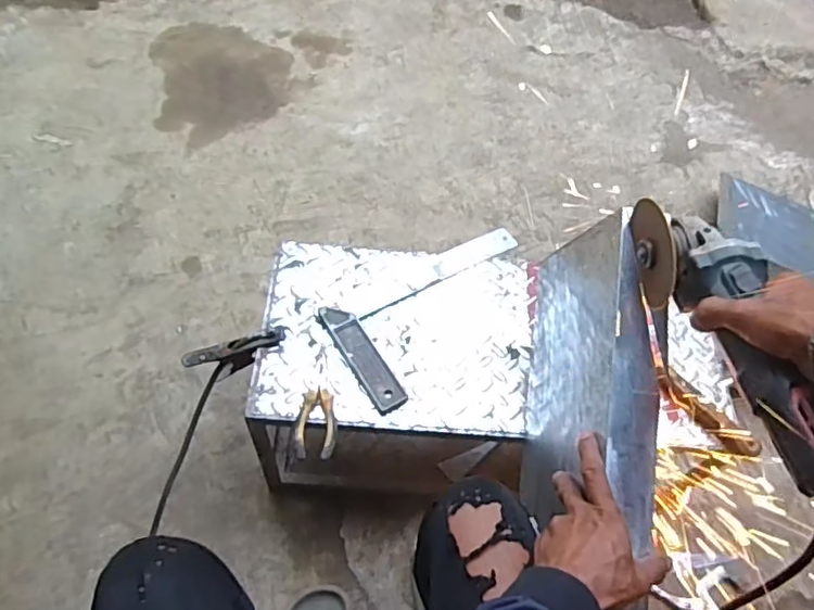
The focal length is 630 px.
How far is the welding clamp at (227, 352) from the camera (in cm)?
91.5
